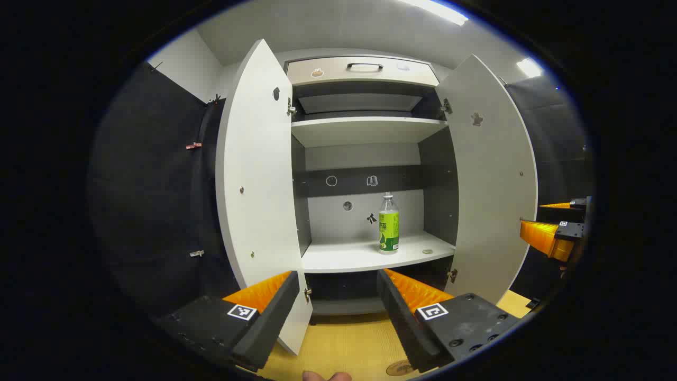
Which of the point at 479,165 or the point at 404,124 is the shorter distance from the camera? Answer: The point at 479,165.
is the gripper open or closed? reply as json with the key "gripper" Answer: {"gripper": "open"}
Could you estimate how far the dark handle located at 365,66 is from the camera? Round it. Answer: 41 cm.
How far from the camera would you say the point at 357,159 is? Round it. Answer: 68 cm.
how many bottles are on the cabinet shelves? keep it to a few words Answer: just one
In terms of distance to the camera, which is greater: the small round disc located at 428,252 or the point at 334,192? Answer: The point at 334,192.
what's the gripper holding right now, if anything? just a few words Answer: nothing
